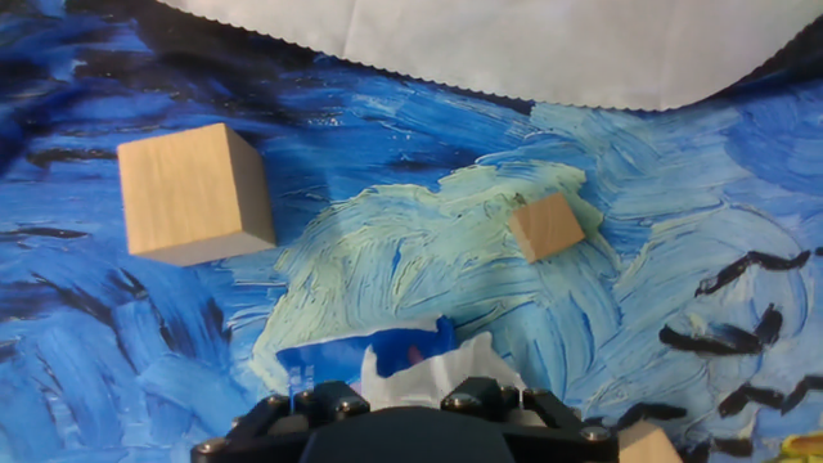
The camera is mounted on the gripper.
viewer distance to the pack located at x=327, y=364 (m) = 0.298
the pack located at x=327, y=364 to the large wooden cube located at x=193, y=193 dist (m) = 0.111
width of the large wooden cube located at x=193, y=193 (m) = 0.078
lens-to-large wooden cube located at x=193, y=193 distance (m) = 0.296
